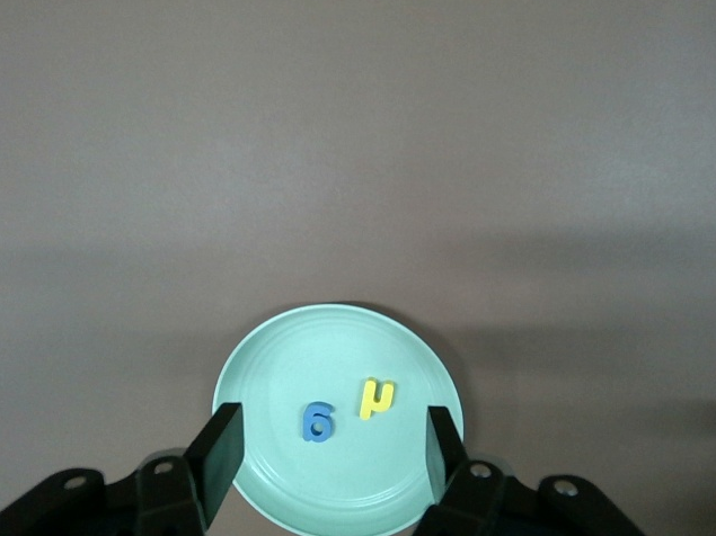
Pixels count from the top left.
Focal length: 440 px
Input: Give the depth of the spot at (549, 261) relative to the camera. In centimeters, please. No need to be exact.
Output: 33 centimeters
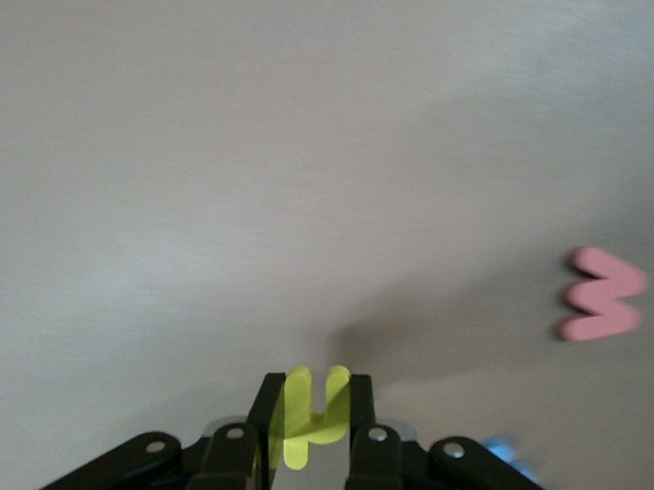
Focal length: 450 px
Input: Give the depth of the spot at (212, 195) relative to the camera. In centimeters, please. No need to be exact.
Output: 18 centimeters
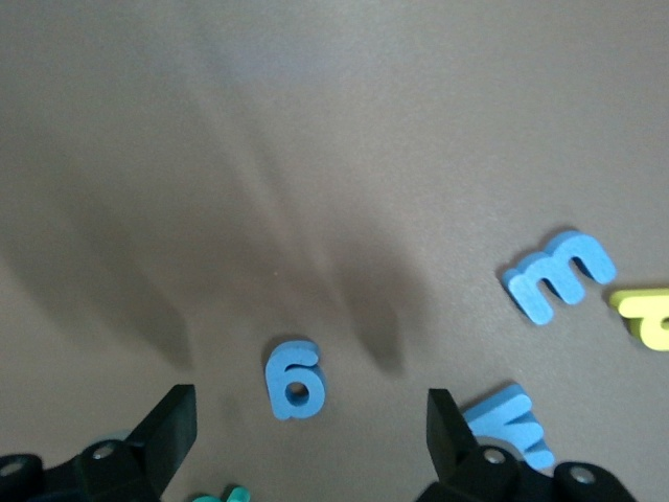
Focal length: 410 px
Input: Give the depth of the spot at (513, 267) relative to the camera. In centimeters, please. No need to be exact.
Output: 16 centimeters
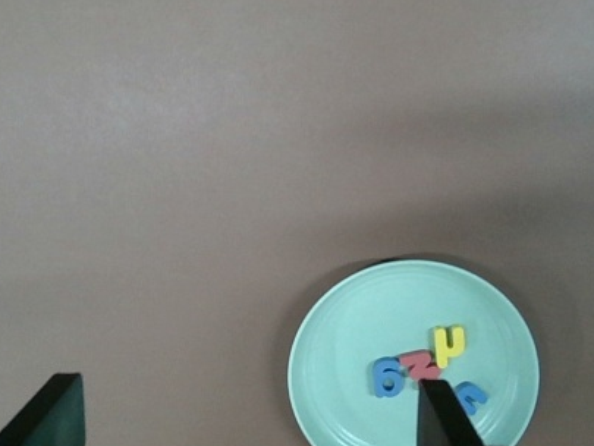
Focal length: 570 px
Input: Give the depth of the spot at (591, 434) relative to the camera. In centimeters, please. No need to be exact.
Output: 49 centimeters
